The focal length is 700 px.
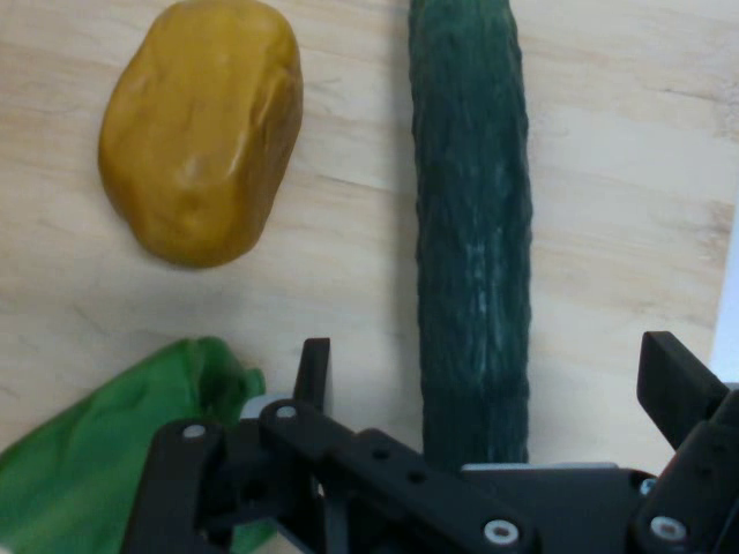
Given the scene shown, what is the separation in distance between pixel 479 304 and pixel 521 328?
0.049ft

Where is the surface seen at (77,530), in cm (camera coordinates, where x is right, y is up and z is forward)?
(-7.3, -6.4, 17.7)

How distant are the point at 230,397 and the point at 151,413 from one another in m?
0.02

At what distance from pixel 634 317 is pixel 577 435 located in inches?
1.71

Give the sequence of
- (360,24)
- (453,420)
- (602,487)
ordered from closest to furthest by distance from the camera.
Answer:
(602,487)
(453,420)
(360,24)

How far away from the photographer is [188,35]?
0.21 m

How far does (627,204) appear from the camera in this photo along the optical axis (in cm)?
24.0

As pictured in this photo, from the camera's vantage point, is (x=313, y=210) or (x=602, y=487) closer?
(x=602, y=487)

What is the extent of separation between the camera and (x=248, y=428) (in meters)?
0.14

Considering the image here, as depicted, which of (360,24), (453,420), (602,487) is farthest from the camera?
(360,24)

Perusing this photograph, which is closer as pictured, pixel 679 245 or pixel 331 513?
pixel 331 513

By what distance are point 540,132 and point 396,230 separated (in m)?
0.06

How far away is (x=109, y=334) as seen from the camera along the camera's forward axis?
0.23 metres

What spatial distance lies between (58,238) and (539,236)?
0.536ft

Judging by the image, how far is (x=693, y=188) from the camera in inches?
9.46

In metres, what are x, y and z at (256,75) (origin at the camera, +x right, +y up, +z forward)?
(-0.034, 0.061, 0.213)

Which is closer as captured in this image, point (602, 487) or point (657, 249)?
point (602, 487)

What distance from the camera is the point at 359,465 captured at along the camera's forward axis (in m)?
0.11

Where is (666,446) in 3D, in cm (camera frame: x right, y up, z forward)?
(9.5, -5.5, 22.7)

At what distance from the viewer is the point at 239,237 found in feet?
0.73

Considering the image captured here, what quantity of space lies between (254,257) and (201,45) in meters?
0.07

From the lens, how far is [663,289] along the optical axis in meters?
0.23

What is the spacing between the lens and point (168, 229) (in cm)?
21.2
